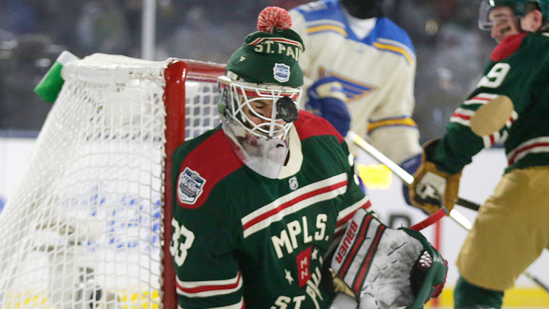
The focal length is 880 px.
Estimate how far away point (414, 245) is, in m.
2.674
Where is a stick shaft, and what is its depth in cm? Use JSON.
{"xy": [411, 179], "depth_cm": 344.7}
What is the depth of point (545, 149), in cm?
317.6
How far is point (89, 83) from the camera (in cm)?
291.0
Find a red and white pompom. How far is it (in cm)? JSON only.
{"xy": [274, 19], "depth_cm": 259.1}
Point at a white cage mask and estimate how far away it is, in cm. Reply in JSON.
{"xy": [258, 125], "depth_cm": 254.4}
